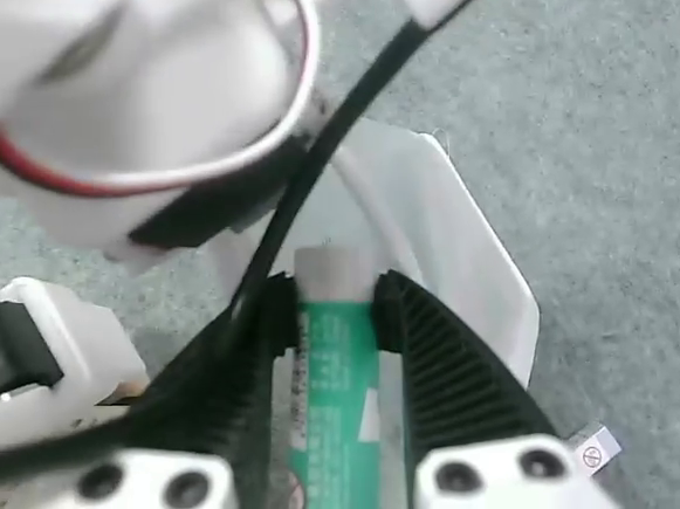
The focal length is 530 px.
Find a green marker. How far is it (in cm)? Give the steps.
Position in the image: (336, 363)
Opposite edges: (293, 377), (378, 379)
Apparent span = sqrt((378 - 293)**2 + (379 - 377)**2) = 85 px
True span ~ 2.0 cm
Distance from the camera = focal length * true span / apparent span = 530 * 2.0 / 85 = 12.5 cm
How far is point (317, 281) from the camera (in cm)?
13.0
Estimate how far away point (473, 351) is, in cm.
10.5
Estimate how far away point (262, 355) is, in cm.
10.6
